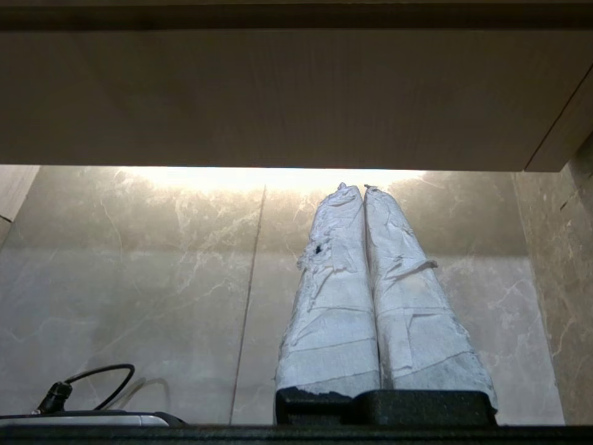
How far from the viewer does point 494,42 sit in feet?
1.492

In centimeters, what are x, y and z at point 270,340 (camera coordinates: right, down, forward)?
(-5.0, 22.9, 77.8)

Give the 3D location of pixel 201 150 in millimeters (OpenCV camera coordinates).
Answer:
(-159, -120, 685)

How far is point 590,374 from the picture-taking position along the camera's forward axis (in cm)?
57.8

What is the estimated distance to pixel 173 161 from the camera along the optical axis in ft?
2.365

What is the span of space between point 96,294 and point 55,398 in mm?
264

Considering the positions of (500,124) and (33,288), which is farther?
(33,288)

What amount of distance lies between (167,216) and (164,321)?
0.803ft

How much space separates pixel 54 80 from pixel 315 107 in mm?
364

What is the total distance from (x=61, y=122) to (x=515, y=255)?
0.859 metres

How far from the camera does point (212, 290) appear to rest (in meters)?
0.842

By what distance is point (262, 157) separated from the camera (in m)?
0.685

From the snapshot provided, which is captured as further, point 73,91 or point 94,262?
point 94,262

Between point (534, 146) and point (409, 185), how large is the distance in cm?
33.6

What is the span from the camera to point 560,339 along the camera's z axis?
0.666 m

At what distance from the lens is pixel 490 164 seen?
25.15 inches

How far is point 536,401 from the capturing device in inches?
26.31

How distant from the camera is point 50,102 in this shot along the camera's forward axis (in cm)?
61.9

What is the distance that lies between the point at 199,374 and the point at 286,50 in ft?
1.931

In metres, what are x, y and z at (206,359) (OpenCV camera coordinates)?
(-0.170, 0.261, 0.775)
